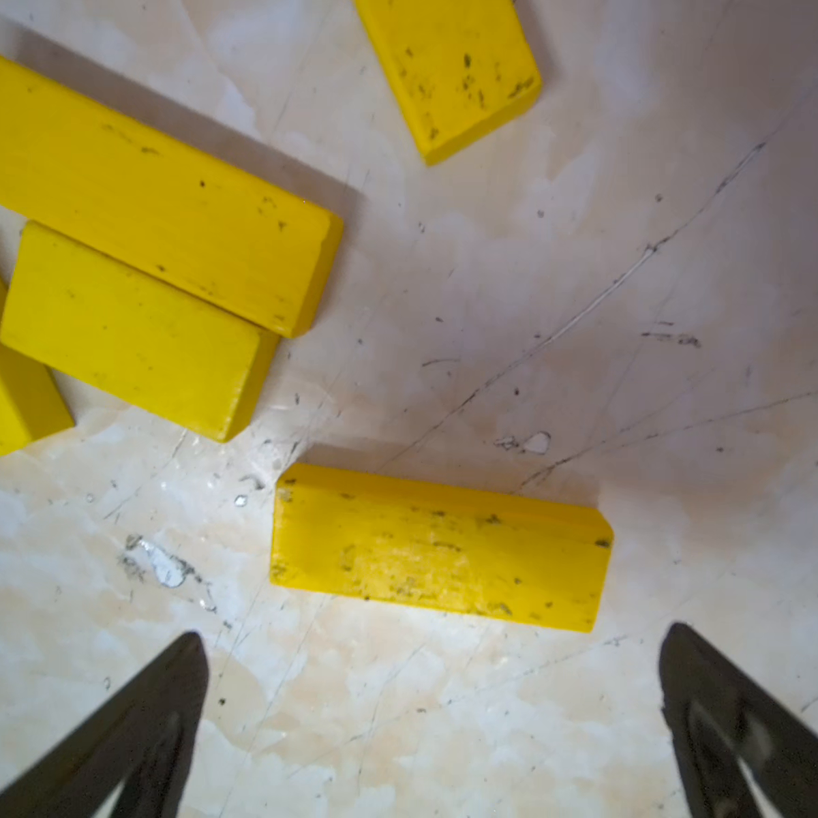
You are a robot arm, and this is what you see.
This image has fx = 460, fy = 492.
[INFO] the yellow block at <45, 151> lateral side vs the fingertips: left
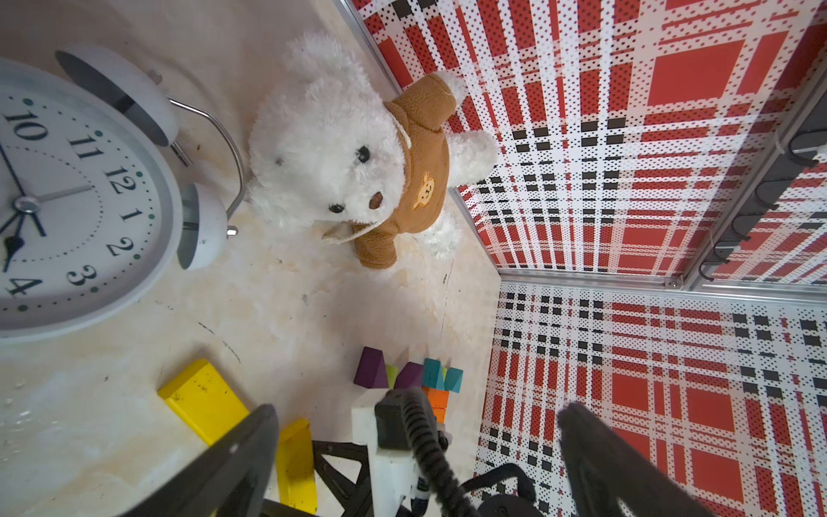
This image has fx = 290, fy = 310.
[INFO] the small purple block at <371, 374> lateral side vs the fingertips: left
